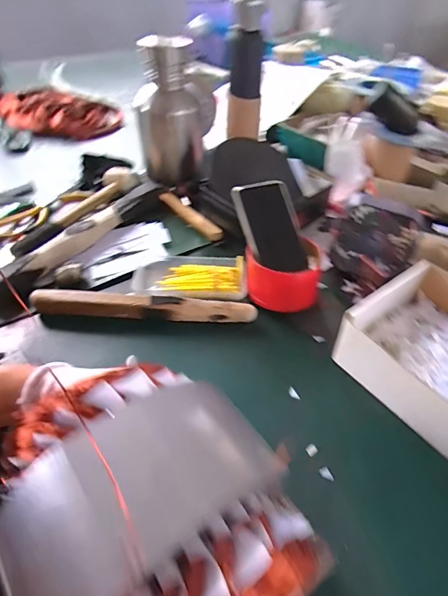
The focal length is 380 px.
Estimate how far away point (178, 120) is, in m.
0.640
